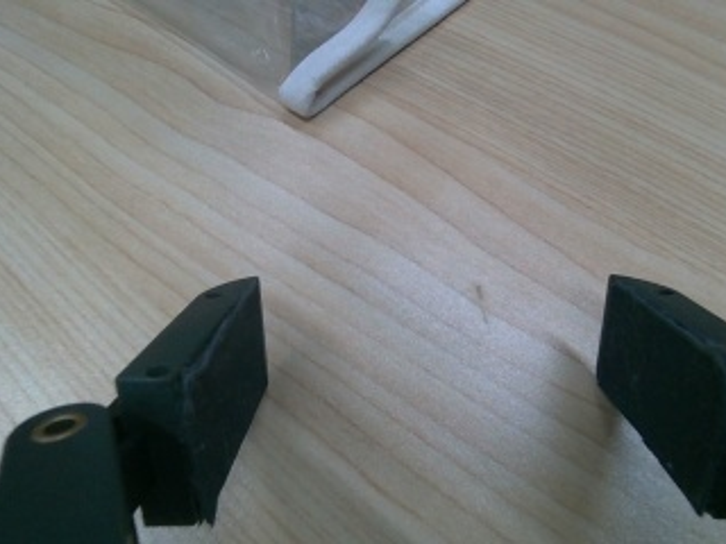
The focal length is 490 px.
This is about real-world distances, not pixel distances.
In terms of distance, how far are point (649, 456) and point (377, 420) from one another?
0.054 meters

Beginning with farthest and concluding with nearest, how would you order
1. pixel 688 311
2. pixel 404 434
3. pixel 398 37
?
1. pixel 398 37
2. pixel 404 434
3. pixel 688 311

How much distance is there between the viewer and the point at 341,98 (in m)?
0.147

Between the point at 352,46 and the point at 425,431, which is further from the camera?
the point at 352,46

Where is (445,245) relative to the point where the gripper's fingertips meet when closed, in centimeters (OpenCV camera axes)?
(0.5, -1.3, 0.9)

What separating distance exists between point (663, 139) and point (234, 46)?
0.133 m

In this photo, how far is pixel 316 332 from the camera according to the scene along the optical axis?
110 millimetres

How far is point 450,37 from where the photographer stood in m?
0.161

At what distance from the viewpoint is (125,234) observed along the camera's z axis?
0.124 meters

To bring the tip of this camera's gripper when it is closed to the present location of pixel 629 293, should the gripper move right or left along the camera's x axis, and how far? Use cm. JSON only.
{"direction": "right", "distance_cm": 2.8}

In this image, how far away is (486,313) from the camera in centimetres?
11.1

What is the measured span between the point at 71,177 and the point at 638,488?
15.2cm

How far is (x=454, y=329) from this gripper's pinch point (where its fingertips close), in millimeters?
9

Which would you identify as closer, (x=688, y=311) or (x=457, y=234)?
(x=688, y=311)

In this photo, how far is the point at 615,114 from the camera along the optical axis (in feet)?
0.466

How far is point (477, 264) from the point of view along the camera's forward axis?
11.7 centimetres

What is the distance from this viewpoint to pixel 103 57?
15.9cm

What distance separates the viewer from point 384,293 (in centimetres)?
11.4

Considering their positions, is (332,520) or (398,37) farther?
(398,37)

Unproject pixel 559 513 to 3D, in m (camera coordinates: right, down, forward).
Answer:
(0.037, 0.045, 0.090)

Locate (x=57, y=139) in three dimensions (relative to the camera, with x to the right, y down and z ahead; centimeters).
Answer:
(-8.4, -3.7, 14.1)

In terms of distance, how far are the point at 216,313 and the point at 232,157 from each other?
0.239ft

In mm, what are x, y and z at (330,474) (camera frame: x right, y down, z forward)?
(-6, 39, 95)

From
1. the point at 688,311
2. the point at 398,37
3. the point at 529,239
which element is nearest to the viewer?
the point at 688,311

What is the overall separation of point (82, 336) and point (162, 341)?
0.054m

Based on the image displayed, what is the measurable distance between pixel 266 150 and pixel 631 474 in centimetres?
11.6

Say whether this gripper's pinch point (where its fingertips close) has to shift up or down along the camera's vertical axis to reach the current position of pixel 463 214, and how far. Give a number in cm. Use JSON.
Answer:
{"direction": "up", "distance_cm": 2.1}
